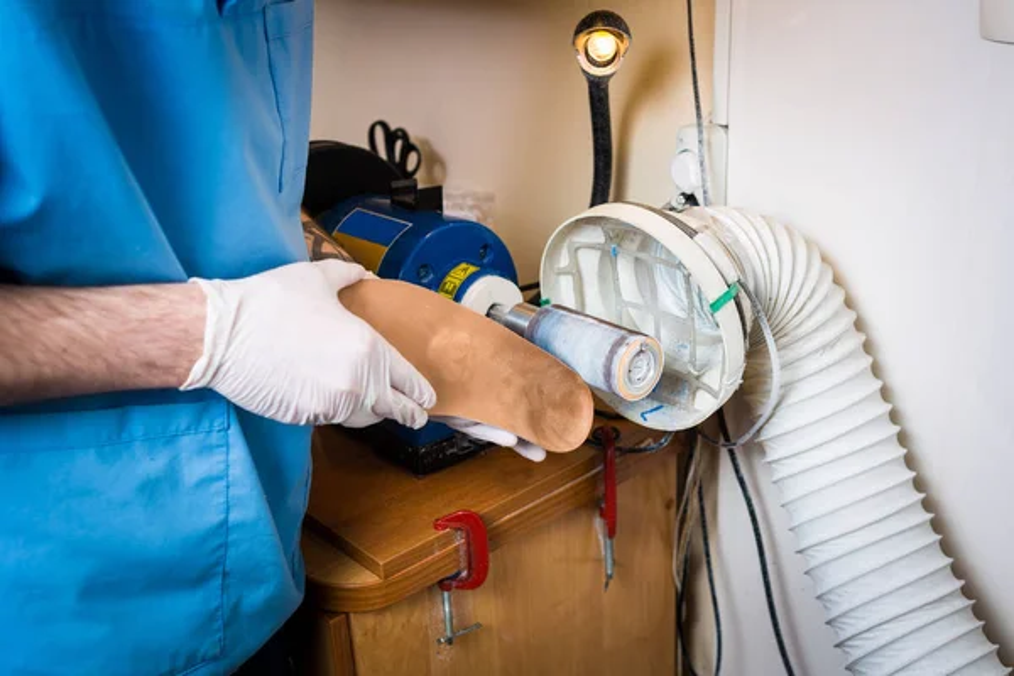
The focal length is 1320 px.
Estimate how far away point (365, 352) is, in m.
0.827
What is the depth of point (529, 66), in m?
1.399
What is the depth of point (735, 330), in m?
0.943
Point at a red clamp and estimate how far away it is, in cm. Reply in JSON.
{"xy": [609, 480], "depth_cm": 106.9}
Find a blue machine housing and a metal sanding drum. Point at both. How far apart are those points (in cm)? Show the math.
Blue machine housing: pixel (418, 261), depth: about 102.4 cm
Metal sanding drum: pixel (592, 348), depth: about 89.0 cm
Gap across the image: about 14.3 cm
Depth gap = 102.4 - 89.0 = 13.4 cm
Distance = sqrt(gap across the image^2 + depth gap^2) = sqrt(14.3^2 + 13.4^2) = 19.6 cm
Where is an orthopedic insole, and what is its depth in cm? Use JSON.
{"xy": [477, 364], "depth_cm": 89.5}
